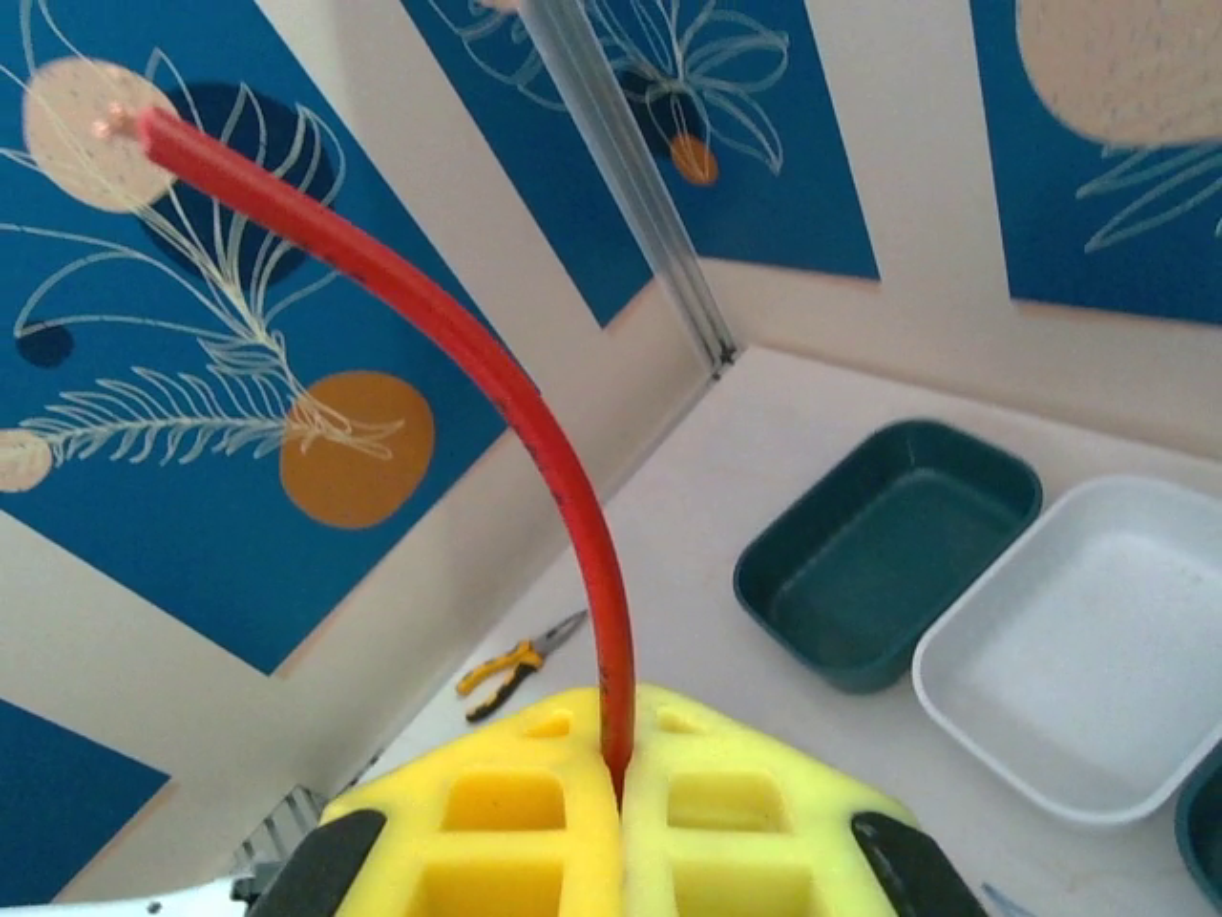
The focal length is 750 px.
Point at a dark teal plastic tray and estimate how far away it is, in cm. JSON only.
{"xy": [884, 543], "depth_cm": 67.8}
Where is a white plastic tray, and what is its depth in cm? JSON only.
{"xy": [1072, 669], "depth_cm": 53.9}
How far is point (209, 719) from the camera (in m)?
0.72
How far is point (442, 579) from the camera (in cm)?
84.8
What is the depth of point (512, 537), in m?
0.89
